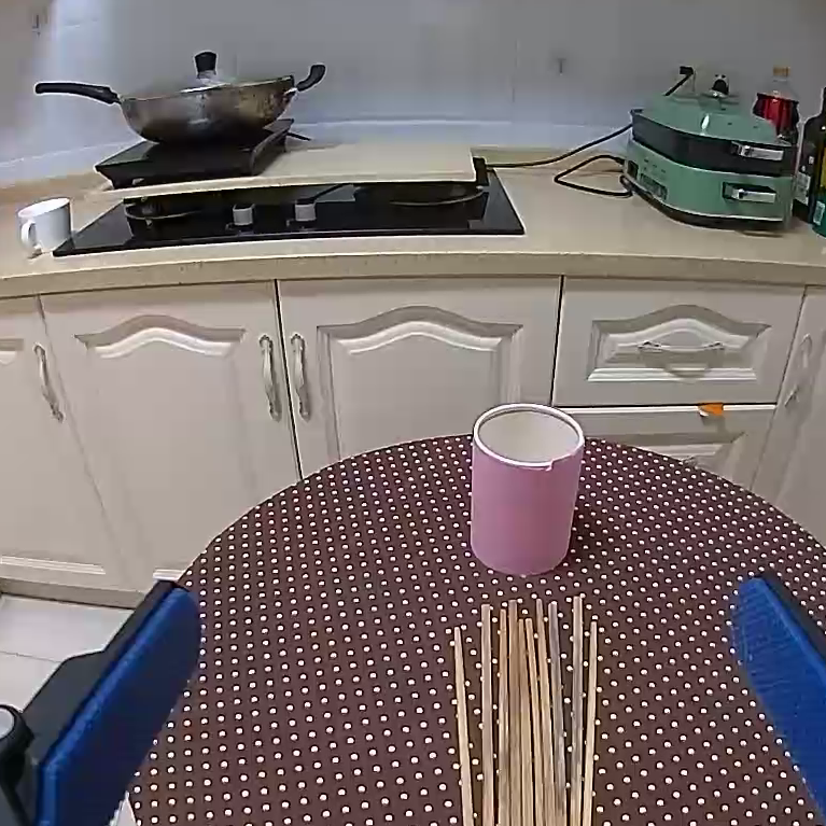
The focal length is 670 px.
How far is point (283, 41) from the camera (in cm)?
121.6
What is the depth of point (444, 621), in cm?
46.5
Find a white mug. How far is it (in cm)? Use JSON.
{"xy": [46, 224], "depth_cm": 90.6}
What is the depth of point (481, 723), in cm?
38.3
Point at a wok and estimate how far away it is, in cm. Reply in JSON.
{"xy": [214, 107], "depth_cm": 94.8}
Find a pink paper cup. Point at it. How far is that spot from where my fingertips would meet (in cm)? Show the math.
Where the fingertips would meet: at (465, 569), depth ≈ 13.1 cm
Pink paper cup: at (526, 466), depth ≈ 45.1 cm
Forward = object depth − fingertip depth = 45.1 − 13.1 = 32.0 cm
Right of the fingertips ≈ 4.1 cm
Down from the fingertips ≈ 1.3 cm
Straight-line distance = √(forward² + right² + down²) = √(32.0² + 4.1² + 1.3²) = 32.3 cm
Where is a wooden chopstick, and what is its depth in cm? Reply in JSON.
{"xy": [465, 773], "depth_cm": 35.1}
